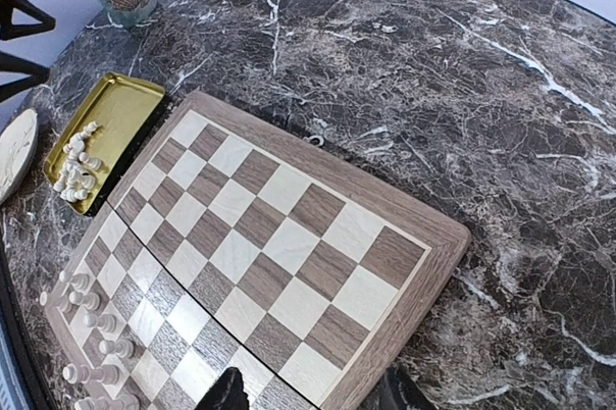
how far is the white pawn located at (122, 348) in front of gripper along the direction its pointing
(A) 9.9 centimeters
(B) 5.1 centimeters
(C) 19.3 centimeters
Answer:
A
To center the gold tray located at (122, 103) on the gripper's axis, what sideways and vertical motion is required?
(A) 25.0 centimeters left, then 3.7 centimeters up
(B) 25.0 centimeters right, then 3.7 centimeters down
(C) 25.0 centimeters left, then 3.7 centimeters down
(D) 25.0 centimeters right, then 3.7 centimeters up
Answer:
A
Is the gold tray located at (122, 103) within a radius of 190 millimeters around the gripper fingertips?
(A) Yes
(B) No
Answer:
B
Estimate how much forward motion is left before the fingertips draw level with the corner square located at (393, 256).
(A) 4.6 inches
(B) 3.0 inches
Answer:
A
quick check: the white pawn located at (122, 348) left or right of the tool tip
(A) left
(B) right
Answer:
A
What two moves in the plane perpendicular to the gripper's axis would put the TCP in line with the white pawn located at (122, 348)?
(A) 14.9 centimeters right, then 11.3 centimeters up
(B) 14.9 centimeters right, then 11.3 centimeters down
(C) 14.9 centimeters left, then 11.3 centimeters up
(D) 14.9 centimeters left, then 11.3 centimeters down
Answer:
D
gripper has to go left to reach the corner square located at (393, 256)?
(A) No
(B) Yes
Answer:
A
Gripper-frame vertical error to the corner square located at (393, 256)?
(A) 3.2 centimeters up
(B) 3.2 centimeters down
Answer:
B
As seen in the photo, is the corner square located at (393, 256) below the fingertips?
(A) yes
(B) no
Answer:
B
